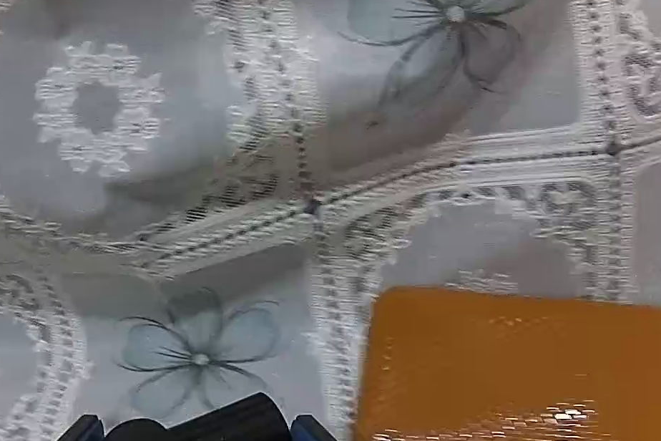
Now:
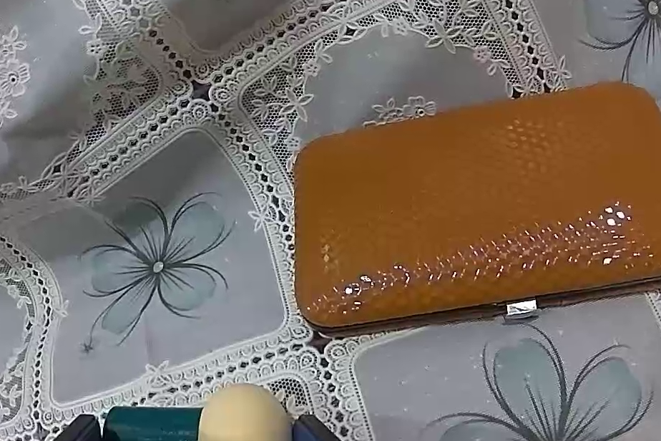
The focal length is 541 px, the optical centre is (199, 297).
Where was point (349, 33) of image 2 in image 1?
[465, 196]
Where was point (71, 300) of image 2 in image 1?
[96, 363]
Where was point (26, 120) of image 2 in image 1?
[136, 180]
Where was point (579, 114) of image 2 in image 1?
[636, 331]
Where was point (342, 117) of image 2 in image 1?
[428, 271]
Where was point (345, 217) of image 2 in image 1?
[413, 374]
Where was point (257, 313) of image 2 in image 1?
hidden
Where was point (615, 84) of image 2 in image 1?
out of view
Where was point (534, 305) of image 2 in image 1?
out of view
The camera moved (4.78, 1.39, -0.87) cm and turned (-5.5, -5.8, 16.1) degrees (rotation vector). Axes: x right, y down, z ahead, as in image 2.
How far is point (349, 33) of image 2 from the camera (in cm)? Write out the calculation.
Match in image 1: (465, 196)
Lens distortion: too large to triangulate
Estimated depth ≈ 18.0 cm
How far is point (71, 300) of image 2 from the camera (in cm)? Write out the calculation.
Match in image 1: (96, 363)
Lens distortion: small
Without the rotation = (96, 363) rotated by (5.5, 5.8, -16.1) degrees = (166, 329)
Parallax in x = 166 - 71 = 95 px
Pixels from centre = 166 - 199 = -33 px
Depth = (focal length · move right - pixels from centre · move ahead) / parallax = (541 · 4.78 - (-33) · (-0.87)) / 95 = (2585.98 - 28.71) / 95 = 2557.27 / 95 = 26.9 cm
